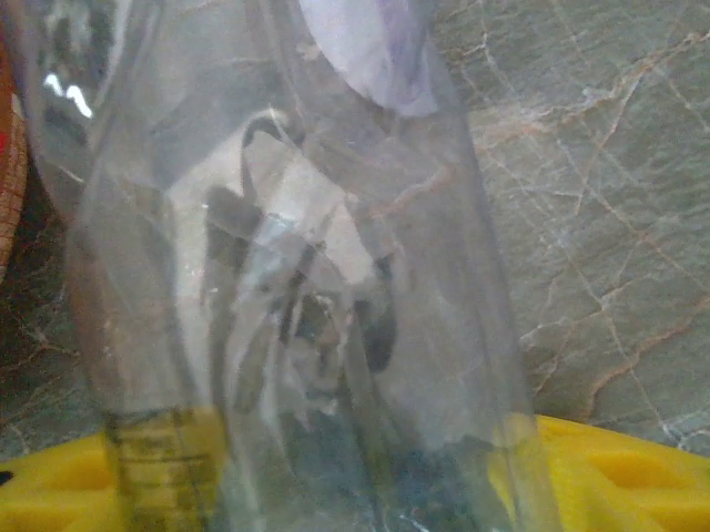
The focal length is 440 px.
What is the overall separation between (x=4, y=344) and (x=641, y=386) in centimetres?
13.8

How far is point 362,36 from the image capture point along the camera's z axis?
0.06 meters

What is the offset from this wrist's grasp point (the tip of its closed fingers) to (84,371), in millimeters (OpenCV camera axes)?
(-62, -11, 2)

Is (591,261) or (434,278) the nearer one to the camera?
(434,278)

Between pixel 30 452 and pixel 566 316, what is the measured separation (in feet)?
0.40

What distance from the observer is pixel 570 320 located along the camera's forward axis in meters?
0.09

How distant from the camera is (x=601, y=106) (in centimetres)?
8.7

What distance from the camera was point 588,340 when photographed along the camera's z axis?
0.291 feet

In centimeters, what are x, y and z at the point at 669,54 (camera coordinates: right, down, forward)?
(6.2, -4.1, 8.6)

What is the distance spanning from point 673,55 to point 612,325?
0.06m

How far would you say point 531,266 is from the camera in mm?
89

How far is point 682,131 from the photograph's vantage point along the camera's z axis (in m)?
0.09

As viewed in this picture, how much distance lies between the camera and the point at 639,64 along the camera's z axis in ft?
0.28

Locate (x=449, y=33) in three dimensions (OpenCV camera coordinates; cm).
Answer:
(1.9, -4.7, 8.8)

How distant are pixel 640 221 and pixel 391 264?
0.06 meters

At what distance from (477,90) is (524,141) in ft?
0.05

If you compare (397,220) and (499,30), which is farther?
(499,30)

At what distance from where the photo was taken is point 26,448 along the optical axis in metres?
0.10

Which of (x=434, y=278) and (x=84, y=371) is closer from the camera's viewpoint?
(x=434, y=278)

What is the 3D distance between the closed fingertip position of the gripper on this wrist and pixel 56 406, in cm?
6.9

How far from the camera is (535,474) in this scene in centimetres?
7.3

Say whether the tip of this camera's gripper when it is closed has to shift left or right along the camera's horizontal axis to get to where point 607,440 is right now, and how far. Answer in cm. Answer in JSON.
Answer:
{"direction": "right", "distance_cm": 4.2}

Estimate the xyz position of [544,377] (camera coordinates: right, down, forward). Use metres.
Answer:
(0.038, 0.024, 0.090)

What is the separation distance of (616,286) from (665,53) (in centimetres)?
4.7
